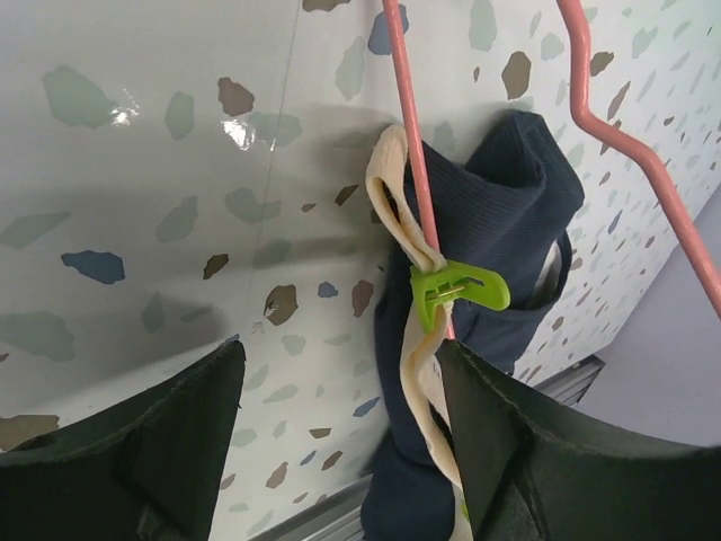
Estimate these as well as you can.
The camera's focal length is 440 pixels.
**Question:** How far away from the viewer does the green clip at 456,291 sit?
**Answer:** Approximately 14 centimetres

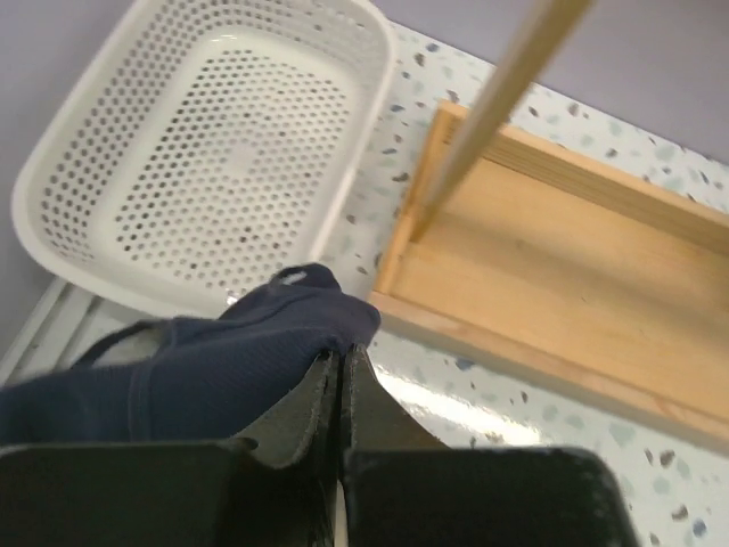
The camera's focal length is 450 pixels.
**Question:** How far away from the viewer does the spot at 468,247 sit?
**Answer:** Approximately 47 centimetres

